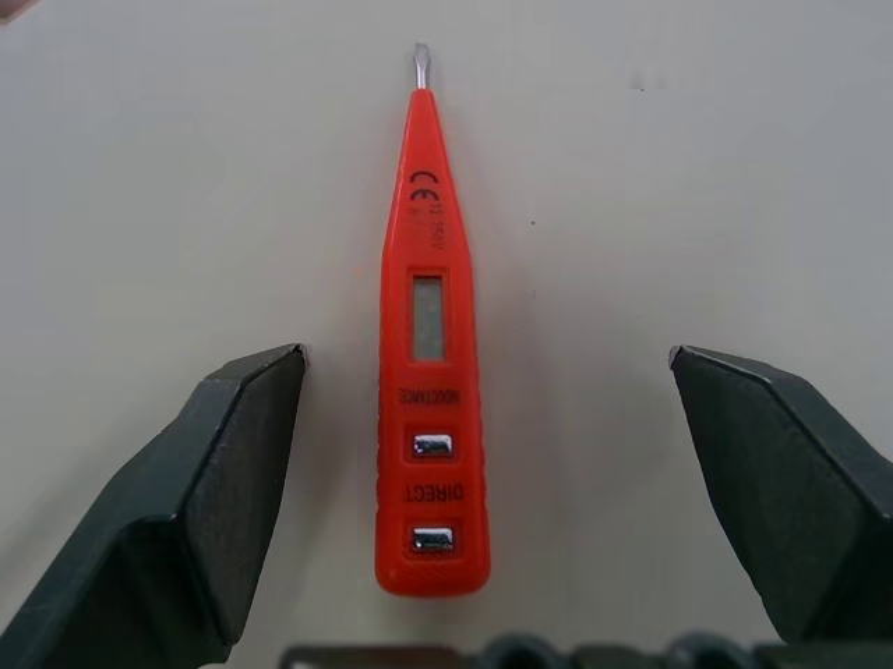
How much distance separates the camera from the small orange tester pen near (429,377) (centimetres)? A rough figure will do.
From where the picture was taken, the small orange tester pen near (429,377) is about 9 centimeters away.
